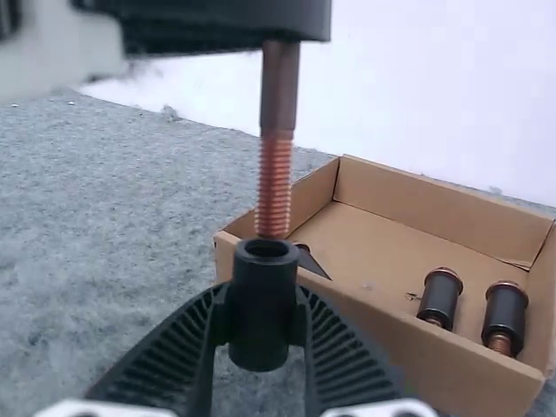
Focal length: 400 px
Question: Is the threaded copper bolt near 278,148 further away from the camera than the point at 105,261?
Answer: no

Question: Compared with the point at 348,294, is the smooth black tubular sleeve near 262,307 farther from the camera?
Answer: no

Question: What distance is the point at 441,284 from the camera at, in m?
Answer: 0.220 meters

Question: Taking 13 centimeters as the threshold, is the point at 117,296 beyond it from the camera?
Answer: yes

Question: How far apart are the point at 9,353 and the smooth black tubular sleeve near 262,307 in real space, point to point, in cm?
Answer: 13.7 centimeters

